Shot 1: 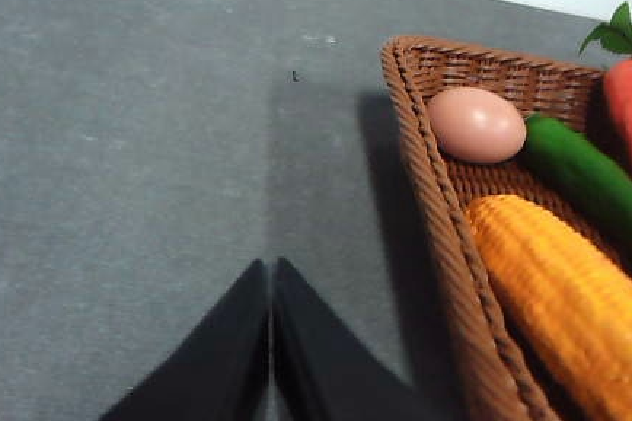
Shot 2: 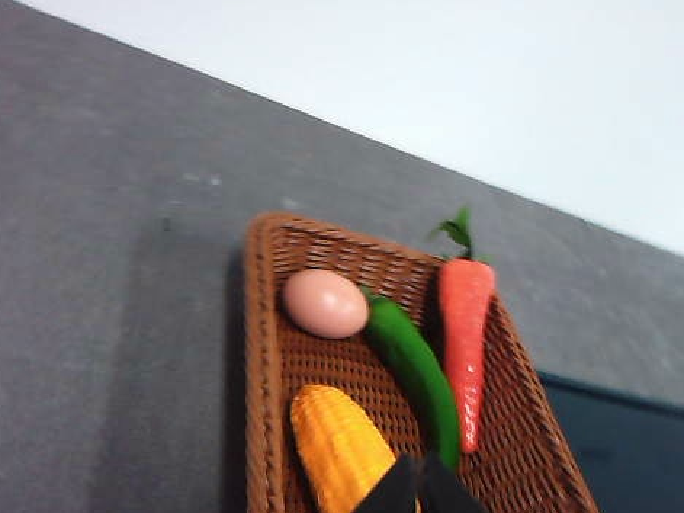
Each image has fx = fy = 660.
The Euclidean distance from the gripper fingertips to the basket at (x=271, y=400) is 8.2 inches.
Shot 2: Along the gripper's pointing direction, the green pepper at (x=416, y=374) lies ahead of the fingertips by 11.2 inches.
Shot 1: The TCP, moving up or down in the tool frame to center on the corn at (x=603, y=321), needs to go 3.2 inches down.
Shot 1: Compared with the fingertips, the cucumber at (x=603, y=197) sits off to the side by 7.0 inches to the right.
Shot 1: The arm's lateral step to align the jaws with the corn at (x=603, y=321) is 4.7 inches to the right.
